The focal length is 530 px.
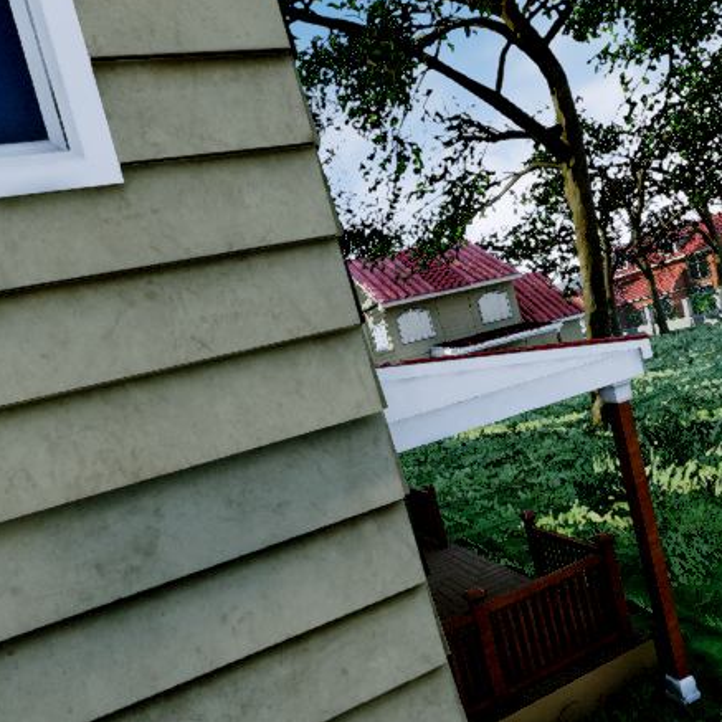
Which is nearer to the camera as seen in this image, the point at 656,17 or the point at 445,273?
the point at 656,17

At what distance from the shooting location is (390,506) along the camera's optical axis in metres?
1.47

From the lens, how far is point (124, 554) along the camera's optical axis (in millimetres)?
1227

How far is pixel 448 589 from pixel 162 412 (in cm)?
641

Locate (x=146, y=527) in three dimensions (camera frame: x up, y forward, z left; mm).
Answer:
(-408, 1251, 521)

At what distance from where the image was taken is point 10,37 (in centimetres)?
132

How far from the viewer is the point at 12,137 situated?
1299mm

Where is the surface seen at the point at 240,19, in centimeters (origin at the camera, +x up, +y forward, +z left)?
(88, 145, 31)

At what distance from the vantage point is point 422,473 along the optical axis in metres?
15.5

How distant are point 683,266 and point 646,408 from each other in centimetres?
4526

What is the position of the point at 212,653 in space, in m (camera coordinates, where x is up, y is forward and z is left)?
(-0.73, 1.26, 0.37)

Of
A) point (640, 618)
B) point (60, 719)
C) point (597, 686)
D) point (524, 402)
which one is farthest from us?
point (640, 618)

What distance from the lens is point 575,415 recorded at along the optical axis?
58.7ft

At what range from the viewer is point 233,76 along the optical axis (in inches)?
56.6

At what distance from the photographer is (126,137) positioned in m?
1.33

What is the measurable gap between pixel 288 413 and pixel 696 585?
22.3 ft

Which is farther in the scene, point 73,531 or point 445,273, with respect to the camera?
point 445,273

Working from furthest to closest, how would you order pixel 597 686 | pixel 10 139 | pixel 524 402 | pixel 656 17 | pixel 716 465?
pixel 656 17, pixel 716 465, pixel 597 686, pixel 524 402, pixel 10 139

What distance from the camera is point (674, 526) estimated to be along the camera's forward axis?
7798 millimetres

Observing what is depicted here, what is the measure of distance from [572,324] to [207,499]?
3429cm

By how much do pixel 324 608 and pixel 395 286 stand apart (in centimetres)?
2747

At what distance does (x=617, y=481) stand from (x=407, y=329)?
1837cm

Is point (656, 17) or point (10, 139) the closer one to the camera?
point (10, 139)
